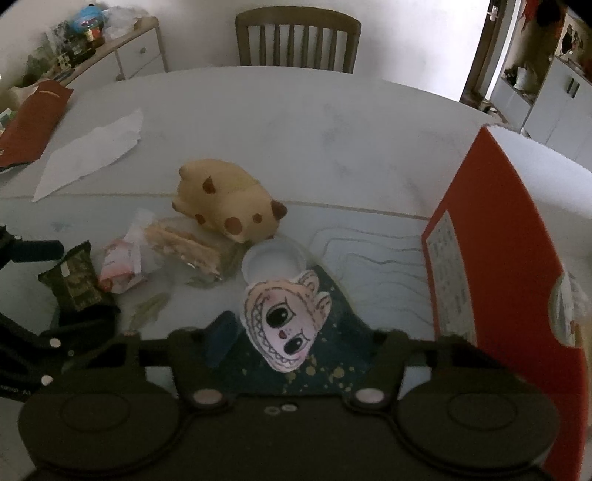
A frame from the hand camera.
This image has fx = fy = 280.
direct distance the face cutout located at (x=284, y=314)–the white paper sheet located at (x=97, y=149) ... 0.322 m
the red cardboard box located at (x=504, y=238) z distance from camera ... 0.102 m
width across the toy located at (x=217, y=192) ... 0.045 m
